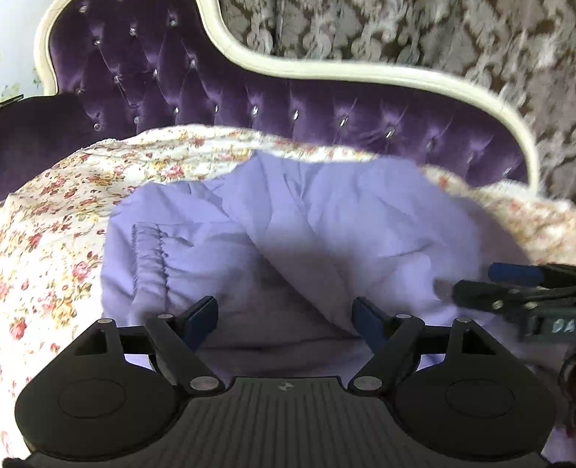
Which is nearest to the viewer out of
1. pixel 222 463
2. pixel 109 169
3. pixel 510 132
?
pixel 222 463

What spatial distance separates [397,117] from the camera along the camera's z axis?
475mm

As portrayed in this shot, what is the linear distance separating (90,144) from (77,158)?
15.5 centimetres

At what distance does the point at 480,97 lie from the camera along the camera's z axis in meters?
0.418

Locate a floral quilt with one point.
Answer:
(47, 221)

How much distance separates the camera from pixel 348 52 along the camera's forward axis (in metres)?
0.480

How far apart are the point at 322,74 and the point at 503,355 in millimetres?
573

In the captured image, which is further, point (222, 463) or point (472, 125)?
point (472, 125)

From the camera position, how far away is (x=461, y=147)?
461 mm

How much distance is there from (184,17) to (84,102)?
303mm

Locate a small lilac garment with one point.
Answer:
(326, 213)

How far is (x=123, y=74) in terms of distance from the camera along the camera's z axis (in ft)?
1.575

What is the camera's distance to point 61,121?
1.399 feet

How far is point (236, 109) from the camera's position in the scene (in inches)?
21.81

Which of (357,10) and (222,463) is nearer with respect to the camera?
(222,463)

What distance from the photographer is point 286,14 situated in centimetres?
43.9

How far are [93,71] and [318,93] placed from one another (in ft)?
1.712

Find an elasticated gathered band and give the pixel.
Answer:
(151, 258)

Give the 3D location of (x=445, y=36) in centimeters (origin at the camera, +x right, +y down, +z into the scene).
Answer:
(31.8, -40.2, 38.6)

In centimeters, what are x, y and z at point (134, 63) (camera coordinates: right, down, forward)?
(-34.7, -39.3, 47.3)
